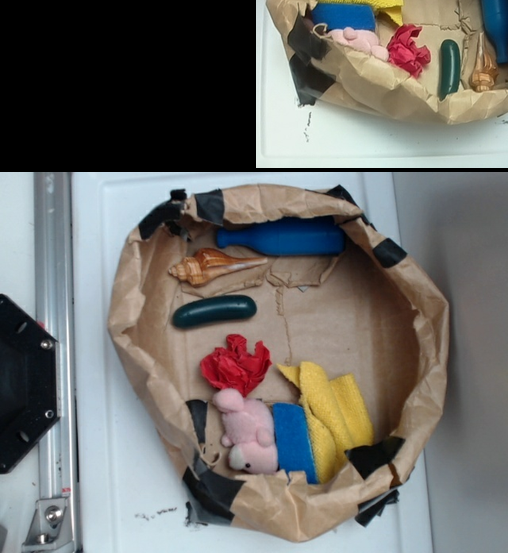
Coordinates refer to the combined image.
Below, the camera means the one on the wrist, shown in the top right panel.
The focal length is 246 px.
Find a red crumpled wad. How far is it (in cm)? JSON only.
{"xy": [409, 49], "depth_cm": 25.9}
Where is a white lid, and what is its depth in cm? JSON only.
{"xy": [405, 144], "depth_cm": 28.9}
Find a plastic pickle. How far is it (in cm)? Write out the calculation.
Location: (448, 68)
Edges: (440, 69), (460, 70)
Size in pixels = √((460 - 440)² + (70 - 69)²) = 20 px
Physical size ≈ 2.2 cm
Depth = focal length · physical size / size in pixels = 246 · 2.2 / 20 = 27.1 cm
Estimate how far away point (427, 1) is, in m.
0.305
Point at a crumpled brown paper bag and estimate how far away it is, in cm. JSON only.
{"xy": [376, 81], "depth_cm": 18.8}
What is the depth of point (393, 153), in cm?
28.9
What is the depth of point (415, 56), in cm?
25.8
